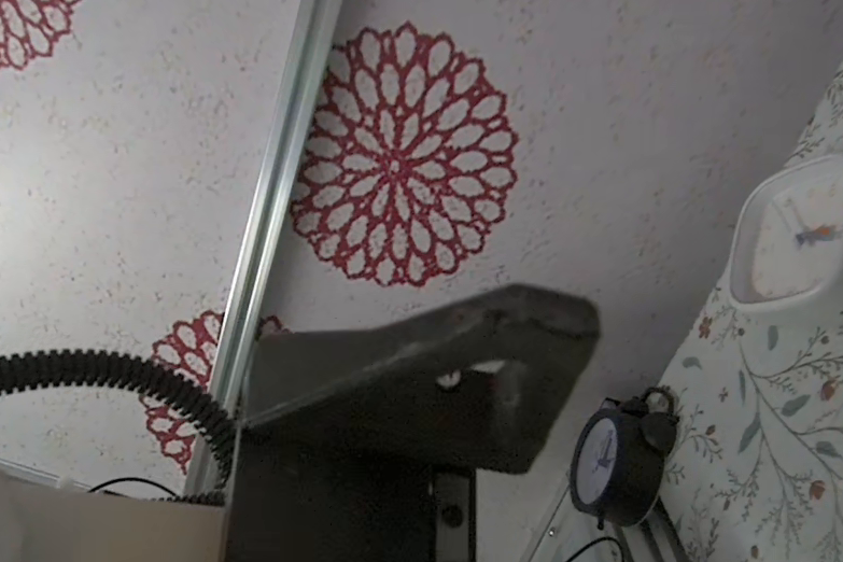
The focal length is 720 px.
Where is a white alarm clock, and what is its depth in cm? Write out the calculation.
Location: (817, 230)
Edge pixels: (803, 321), (830, 154)
Size in pixels = √((830 - 803)² + (321 - 154)²) = 169 px
True size ≈ 9.7 cm
Distance from the camera = focal length × true size / size in pixels = 720 × 9.7 / 169 = 41.3 cm
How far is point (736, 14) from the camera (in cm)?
55.3
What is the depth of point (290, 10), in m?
0.571
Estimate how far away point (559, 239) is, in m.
0.642
